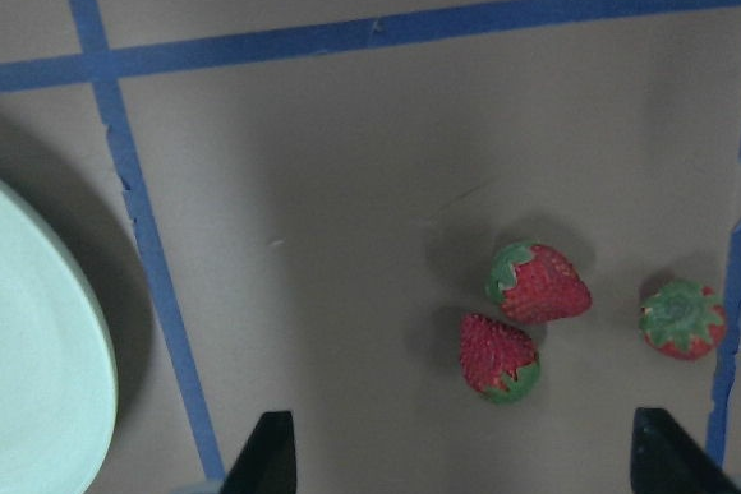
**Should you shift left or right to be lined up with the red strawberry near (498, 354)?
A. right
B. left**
A

